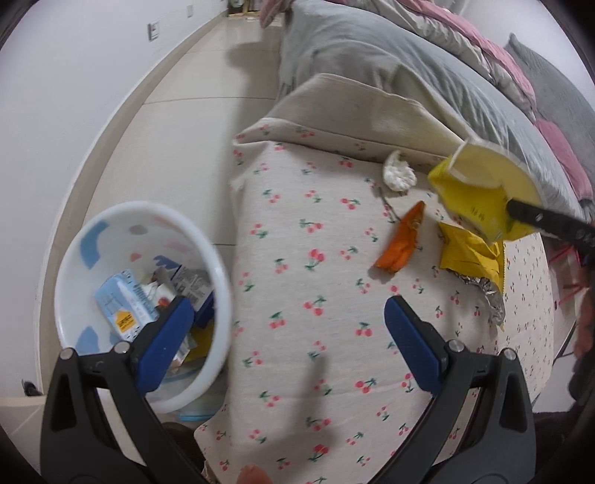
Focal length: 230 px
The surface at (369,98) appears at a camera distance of 16 cm.
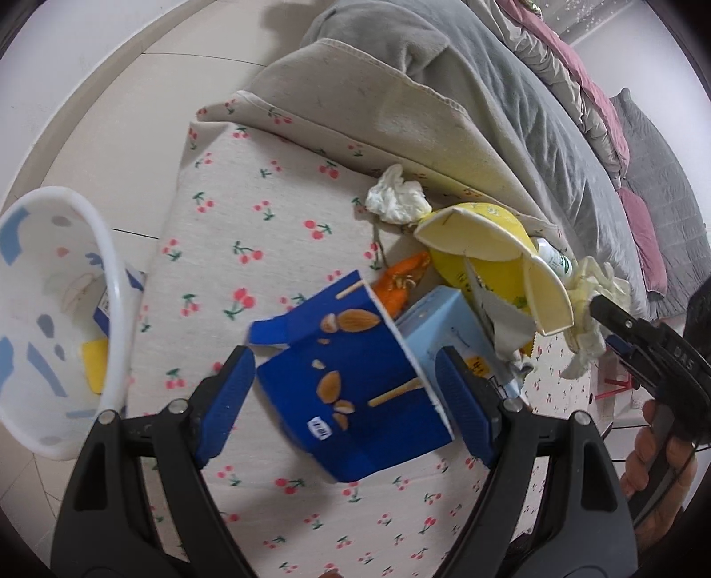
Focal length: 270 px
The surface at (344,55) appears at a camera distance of 11 cm.
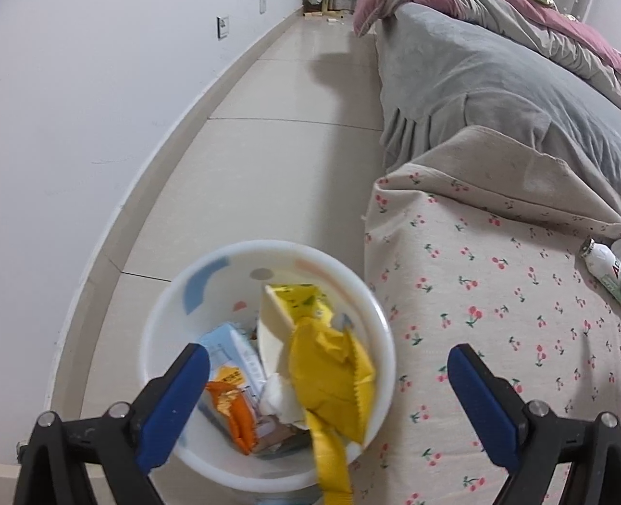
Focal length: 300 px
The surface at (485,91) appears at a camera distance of 21 cm.
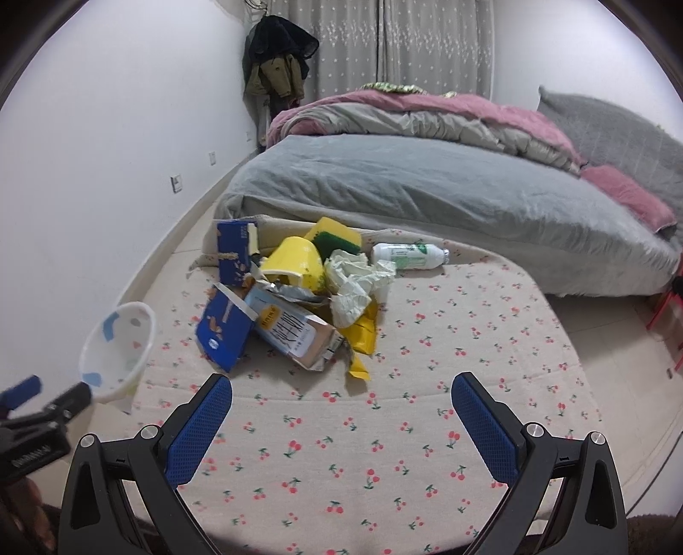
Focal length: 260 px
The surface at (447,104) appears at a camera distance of 84 cm.
